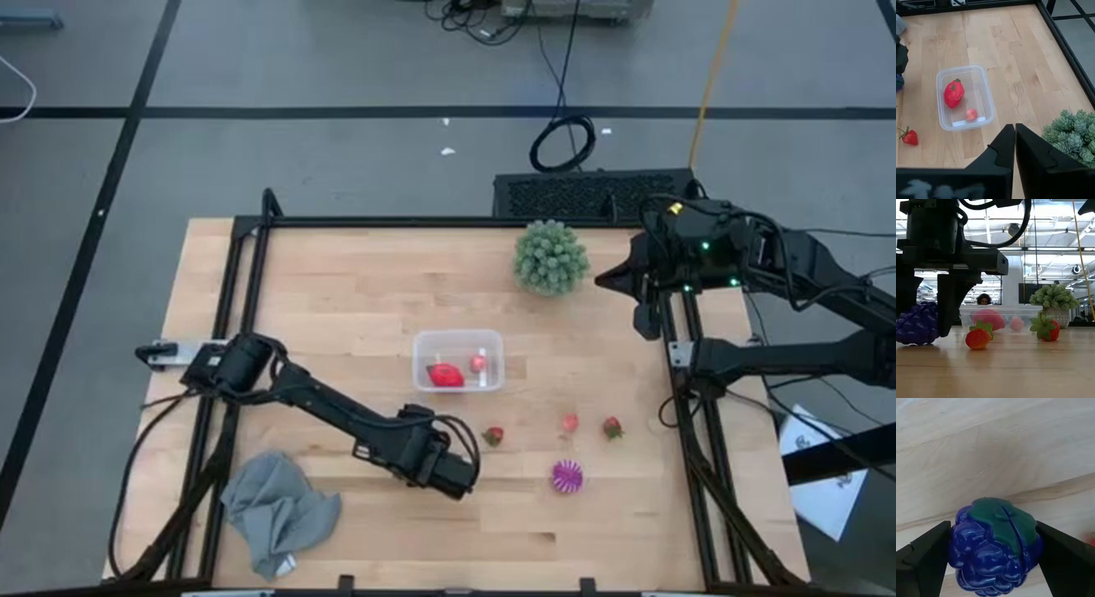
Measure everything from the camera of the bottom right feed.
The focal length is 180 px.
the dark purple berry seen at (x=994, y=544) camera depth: 3.0 inches
